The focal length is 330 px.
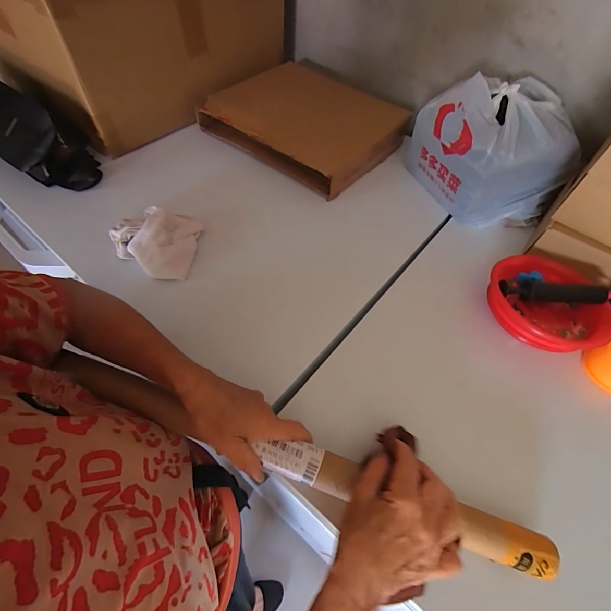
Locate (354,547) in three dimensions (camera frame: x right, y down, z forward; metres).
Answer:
(0.037, 0.184, 0.248)

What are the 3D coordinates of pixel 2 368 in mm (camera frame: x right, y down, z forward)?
(-225, 47, 242)

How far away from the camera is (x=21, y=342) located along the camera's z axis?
276 mm

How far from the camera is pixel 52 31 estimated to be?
48.6 centimetres

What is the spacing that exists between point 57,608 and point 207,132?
785 mm

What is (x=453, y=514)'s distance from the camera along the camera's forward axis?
28.4 centimetres

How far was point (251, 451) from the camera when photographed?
1.050 feet

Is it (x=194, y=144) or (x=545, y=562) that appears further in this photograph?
(x=194, y=144)

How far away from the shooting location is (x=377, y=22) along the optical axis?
2.472 feet

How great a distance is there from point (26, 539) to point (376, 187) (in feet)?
2.26

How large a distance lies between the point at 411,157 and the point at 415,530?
0.72 m

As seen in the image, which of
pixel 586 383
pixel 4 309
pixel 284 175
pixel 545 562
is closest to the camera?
pixel 4 309

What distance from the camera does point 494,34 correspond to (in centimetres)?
64.3

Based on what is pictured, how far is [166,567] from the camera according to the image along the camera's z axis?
0.829 feet

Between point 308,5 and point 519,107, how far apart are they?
1.865ft

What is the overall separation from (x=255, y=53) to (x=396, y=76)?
0.36 meters

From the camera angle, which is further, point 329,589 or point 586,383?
point 586,383

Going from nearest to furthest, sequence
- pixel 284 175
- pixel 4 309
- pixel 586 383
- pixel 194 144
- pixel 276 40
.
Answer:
pixel 4 309, pixel 586 383, pixel 284 175, pixel 194 144, pixel 276 40

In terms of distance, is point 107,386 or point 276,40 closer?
point 107,386

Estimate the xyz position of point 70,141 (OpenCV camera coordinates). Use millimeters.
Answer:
(-427, -298, 591)

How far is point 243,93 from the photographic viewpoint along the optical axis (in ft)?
2.39

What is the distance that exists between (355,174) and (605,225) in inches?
15.96

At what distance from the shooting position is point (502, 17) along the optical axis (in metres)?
0.62
